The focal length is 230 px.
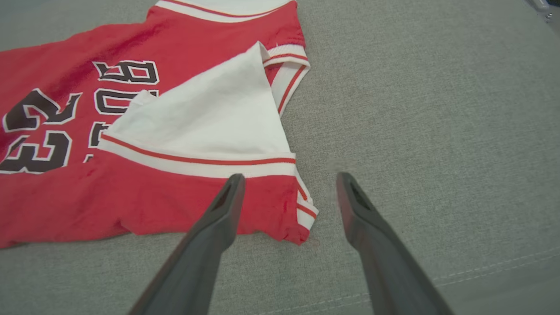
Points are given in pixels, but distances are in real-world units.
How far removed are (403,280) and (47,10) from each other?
1.754ft

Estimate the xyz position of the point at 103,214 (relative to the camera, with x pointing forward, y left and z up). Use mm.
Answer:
(177, 139, -45)

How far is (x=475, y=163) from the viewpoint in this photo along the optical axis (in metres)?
0.183

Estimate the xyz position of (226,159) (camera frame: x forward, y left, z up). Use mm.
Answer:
(174, 40, -2)

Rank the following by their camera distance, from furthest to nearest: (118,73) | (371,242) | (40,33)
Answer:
(40,33) > (118,73) > (371,242)

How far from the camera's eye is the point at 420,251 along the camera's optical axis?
0.559 ft

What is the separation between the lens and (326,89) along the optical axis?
214 mm

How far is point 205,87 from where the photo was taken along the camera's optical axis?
18.2 cm

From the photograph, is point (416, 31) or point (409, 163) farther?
point (416, 31)

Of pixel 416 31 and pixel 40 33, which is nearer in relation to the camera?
pixel 416 31

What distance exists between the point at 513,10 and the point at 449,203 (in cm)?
25.1

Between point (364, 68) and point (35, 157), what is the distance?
1.031 ft

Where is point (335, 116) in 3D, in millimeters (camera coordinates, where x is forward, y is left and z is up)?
(204, -49, 36)

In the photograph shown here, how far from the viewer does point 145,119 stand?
182 millimetres

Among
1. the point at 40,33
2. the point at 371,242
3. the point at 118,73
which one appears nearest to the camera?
the point at 371,242

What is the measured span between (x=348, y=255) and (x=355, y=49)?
19.2 centimetres

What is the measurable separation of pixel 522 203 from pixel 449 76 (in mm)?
123

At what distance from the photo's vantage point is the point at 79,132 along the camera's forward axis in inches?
8.21

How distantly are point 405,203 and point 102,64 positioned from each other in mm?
312

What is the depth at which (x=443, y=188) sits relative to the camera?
0.590 ft

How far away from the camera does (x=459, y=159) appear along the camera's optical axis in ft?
0.606

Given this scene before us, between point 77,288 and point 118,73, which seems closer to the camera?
point 77,288

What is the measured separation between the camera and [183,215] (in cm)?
17.5
